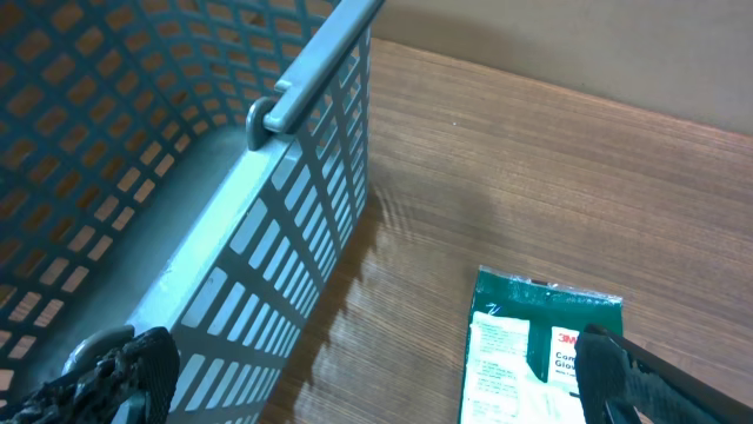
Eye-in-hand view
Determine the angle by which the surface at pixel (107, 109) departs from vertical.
7°
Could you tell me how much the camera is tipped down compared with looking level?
62°
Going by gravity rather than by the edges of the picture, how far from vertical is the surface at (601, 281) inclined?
90°
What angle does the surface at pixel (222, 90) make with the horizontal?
87°
